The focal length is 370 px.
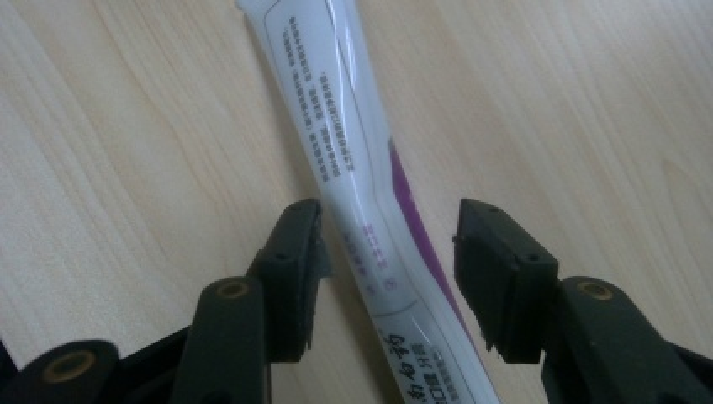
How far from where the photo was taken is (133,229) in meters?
0.128

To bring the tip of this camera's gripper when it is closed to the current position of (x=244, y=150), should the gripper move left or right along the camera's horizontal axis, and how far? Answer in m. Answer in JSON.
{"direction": "left", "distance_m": 0.051}

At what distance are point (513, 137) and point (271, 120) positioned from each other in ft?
0.338

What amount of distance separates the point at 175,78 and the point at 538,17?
0.159 meters

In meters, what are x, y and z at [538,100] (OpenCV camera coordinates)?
(0.082, -0.046, 0.163)

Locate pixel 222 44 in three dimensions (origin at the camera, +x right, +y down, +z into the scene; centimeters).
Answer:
(-5.1, -6.0, 13.9)

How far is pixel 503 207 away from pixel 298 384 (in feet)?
0.355

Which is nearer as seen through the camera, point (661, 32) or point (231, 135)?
point (231, 135)

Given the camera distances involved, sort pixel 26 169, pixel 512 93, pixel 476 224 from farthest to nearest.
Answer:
pixel 512 93 → pixel 26 169 → pixel 476 224

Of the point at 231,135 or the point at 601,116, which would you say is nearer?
the point at 231,135

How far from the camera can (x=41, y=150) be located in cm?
12.5

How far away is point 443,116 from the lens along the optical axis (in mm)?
154

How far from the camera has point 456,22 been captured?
159 millimetres

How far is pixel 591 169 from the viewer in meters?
0.165

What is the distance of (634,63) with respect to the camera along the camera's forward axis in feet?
0.575

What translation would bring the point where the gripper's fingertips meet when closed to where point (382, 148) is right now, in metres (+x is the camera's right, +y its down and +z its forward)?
(0.000, -0.024, 0.013)

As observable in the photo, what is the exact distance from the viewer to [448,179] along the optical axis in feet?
0.498

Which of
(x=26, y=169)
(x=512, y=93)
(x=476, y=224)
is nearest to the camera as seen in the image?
(x=476, y=224)

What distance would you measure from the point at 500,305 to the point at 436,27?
12.6 centimetres

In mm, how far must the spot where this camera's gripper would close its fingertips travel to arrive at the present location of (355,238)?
14

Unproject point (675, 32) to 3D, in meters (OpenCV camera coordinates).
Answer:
(0.159, -0.084, 0.181)

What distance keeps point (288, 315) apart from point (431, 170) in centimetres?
9.7

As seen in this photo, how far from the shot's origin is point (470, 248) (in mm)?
92

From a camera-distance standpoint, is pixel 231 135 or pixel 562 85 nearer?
pixel 231 135

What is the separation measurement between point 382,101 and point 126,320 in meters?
0.124

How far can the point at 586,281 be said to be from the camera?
0.068 meters

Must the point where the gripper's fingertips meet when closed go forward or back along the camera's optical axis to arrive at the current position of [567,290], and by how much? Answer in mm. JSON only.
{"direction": "back", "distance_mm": 46}
